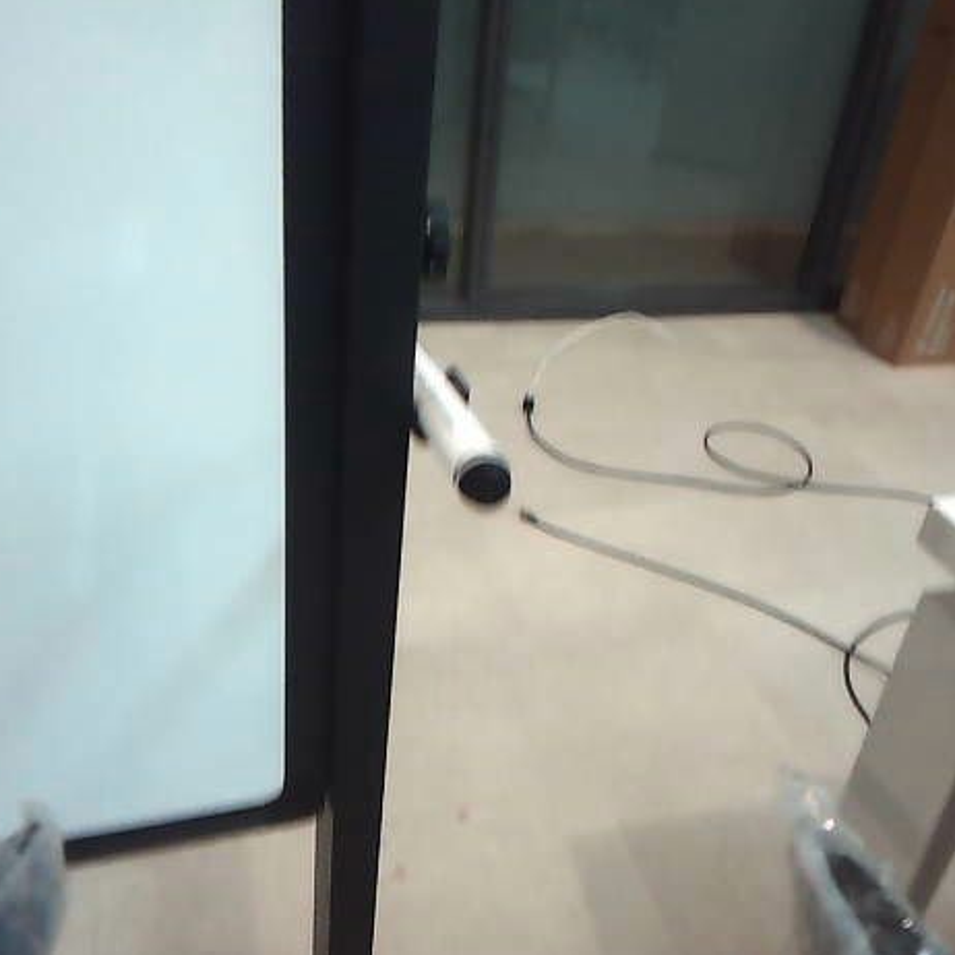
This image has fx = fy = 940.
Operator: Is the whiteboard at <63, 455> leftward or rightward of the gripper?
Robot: left
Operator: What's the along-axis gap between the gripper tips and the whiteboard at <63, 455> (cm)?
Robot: 16.8 centimetres
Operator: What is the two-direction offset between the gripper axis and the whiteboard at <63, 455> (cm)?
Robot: left: 12.2 centimetres; down: 5.6 centimetres
